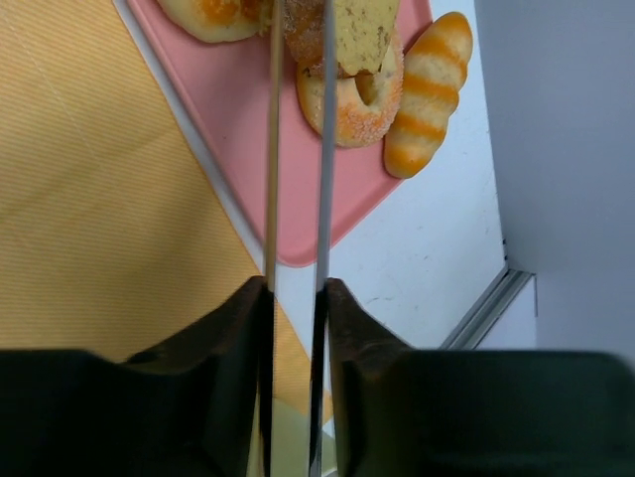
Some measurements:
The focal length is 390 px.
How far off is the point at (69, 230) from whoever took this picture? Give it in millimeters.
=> Approx. 192 mm.
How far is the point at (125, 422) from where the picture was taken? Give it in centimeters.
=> Approx. 4.5 cm.
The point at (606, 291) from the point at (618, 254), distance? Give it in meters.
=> Approx. 0.071 m.
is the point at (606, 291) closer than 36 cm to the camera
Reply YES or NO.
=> NO.
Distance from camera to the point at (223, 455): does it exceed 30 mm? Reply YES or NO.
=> YES.
